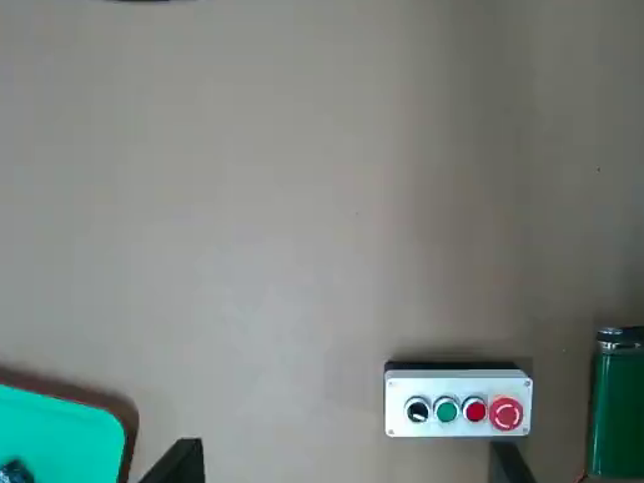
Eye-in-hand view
So in this frame, is the red button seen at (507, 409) off to the left or the right of the gripper?
Answer: right
Is the gripper located left or right of the white control box seen at (429, 402) in the camera view?
Answer: left
